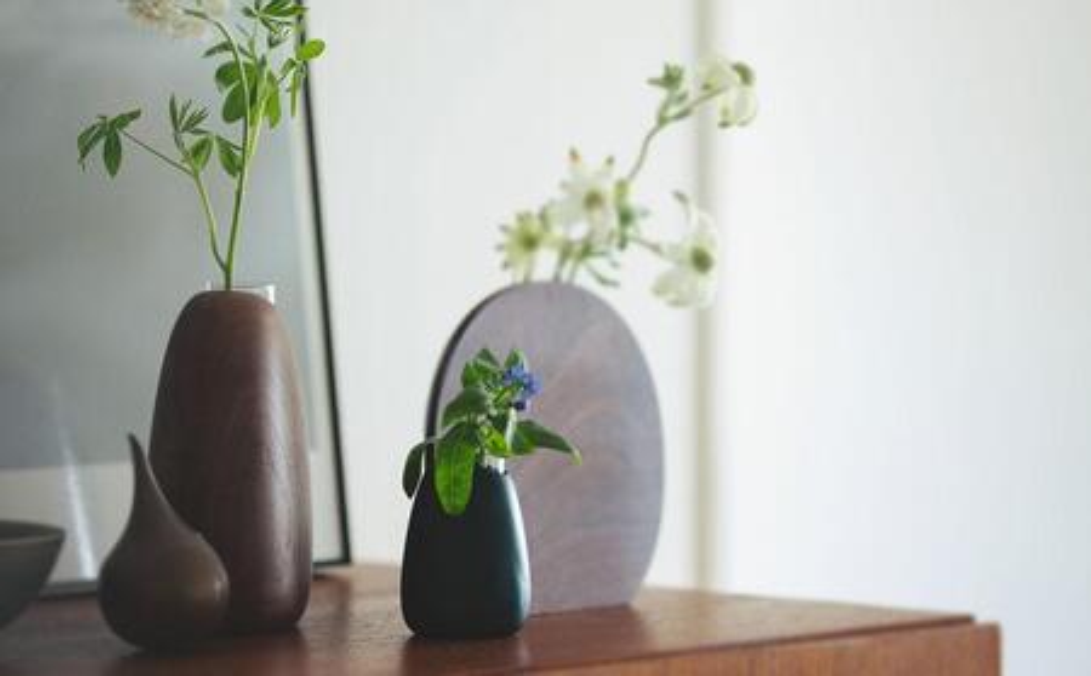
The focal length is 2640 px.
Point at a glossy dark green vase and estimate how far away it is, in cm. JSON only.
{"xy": [466, 563], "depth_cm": 154.1}
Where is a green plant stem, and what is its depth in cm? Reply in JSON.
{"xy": [246, 161], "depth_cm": 162.1}
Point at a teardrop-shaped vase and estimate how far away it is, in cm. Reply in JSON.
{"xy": [161, 573], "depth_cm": 148.6}
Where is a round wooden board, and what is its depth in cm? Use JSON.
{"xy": [595, 420], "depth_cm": 173.5}
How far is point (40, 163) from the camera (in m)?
1.765
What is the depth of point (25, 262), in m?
1.755
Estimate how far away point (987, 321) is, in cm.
223.8
